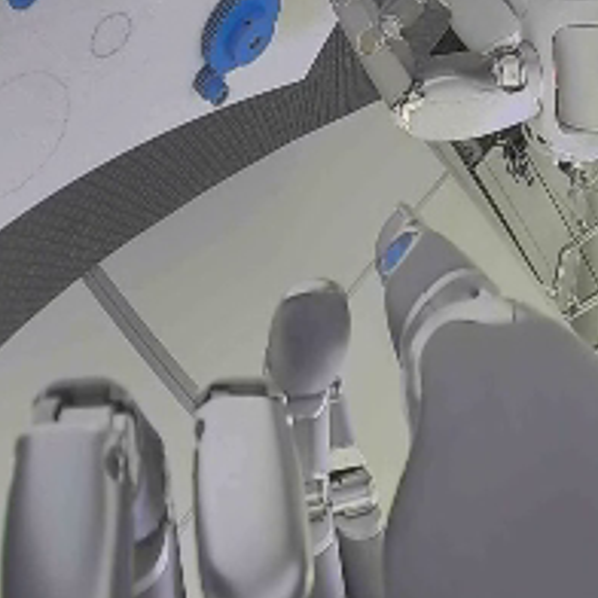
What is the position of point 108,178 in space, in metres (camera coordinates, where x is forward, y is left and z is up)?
(0.305, 0.146, 0.075)

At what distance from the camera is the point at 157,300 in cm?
119.6

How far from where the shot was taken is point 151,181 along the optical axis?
0.364m

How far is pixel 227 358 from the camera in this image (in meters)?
1.194

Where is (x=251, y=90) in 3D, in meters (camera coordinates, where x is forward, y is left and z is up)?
(0.384, 0.050, 0.157)

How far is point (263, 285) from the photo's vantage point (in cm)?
125.8

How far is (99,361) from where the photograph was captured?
1097 millimetres

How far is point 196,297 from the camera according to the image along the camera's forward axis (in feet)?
4.022

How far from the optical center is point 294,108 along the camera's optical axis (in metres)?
0.503

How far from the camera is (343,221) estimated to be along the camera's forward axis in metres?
1.263

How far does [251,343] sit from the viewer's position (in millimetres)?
1204
